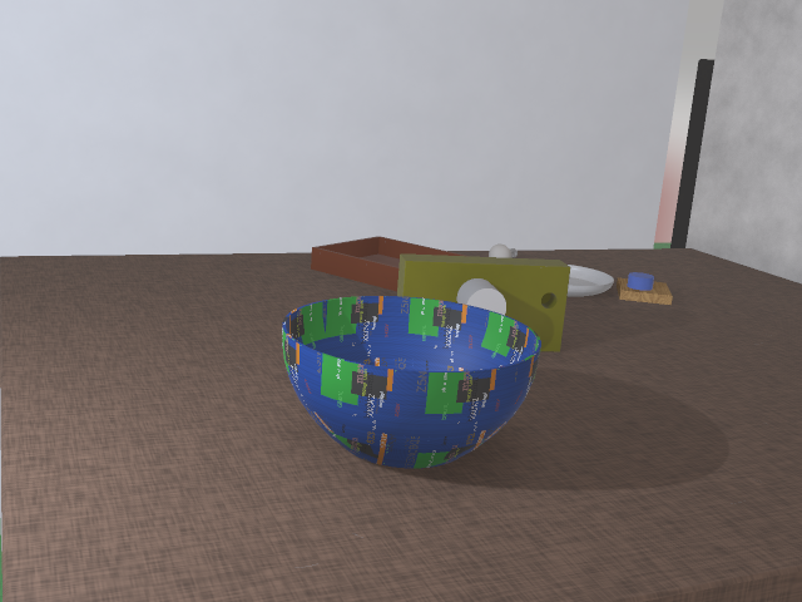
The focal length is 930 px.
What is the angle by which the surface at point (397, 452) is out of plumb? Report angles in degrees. 41
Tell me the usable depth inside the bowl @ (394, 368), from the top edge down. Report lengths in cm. 7.0
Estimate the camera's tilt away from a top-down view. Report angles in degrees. 75
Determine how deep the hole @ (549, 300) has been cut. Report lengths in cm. 1.7
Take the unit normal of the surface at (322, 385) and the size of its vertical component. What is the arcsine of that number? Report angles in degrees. 11
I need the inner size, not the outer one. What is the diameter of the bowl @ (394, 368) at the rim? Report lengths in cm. 16.0
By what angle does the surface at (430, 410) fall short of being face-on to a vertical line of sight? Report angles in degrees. 75
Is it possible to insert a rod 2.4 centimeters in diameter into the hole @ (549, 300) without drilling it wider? No.
